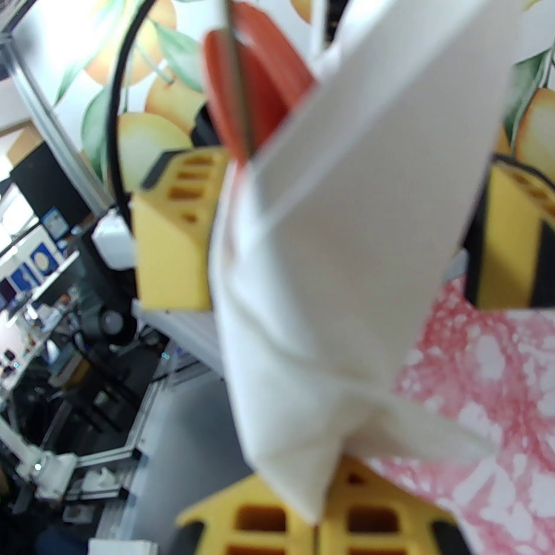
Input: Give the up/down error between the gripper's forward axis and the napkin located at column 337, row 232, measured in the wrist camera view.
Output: 6.5 cm up
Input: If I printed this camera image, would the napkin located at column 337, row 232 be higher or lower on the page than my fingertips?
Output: higher
